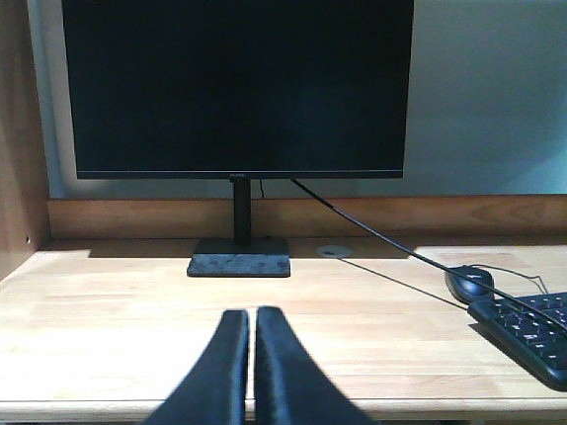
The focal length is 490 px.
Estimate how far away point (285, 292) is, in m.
0.746
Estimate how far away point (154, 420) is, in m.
0.071
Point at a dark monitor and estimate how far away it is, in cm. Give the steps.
Location: (236, 83)
Opposite edges: (73, 138), (404, 138)
Span in the image = 404 − 73 = 331 px
Physical span ≈ 54.6 cm
Distance = focal length × physical span / span in the image = 490 × 54.6 / 331 = 80.8 cm
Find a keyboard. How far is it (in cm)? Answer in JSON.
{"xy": [527, 337], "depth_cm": 56.7}
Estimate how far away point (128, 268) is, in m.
0.838
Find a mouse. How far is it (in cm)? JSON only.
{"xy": [468, 283], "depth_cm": 71.9}
